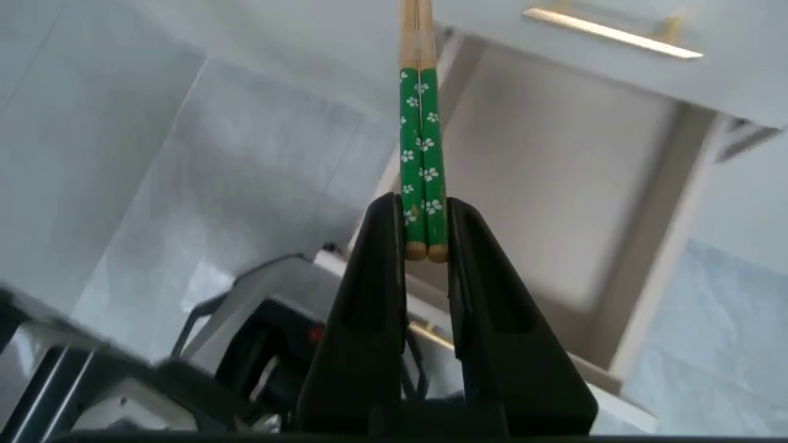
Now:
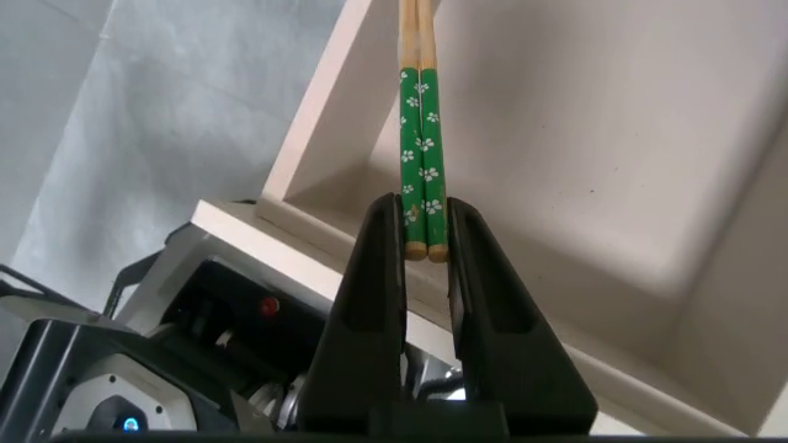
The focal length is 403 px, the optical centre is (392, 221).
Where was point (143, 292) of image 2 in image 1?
[210, 328]
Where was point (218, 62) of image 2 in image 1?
[263, 146]
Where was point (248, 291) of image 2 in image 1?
[298, 321]
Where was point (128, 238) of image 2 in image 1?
[180, 286]
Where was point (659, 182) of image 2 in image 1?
[577, 239]
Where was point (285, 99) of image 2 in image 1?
[316, 175]
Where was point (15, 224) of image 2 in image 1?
[83, 275]
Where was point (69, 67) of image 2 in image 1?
[143, 149]
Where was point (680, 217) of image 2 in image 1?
[590, 260]
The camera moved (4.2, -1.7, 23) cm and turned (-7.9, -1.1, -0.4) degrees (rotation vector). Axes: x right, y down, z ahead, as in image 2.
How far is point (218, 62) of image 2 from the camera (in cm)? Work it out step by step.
Match in image 1: (263, 146)
Lens distortion: small
Corrected for the turn = (263, 146) rotated by (7.9, 1.1, 0.4) degrees = (268, 86)
Parallax in x = 268 - 218 = 50 px
Pixels from centre = 268 - 392 = -124 px
Depth = (focal length * move right - pixels from centre * move ahead) / parallax = (403 * 4.2 - (-124) * 23) / 50 = (1692.6 - (-2852)) / 50 = 4544.6 / 50 = 90.9 cm
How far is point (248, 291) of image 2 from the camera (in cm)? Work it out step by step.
Match in image 1: (298, 321)
Lens distortion: small
Corrected for the turn = (298, 321) rotated by (7.9, 1.1, 0.4) degrees = (308, 263)
Parallax in x = 308 - 248 = 60 px
Pixels from centre = 308 - 392 = -84 px
Depth = (focal length * move right - pixels from centre * move ahead) / parallax = (403 * 4.2 - (-84) * 23) / 60 = (1692.6 - (-1932)) / 60 = 3624.6 / 60 = 60.4 cm
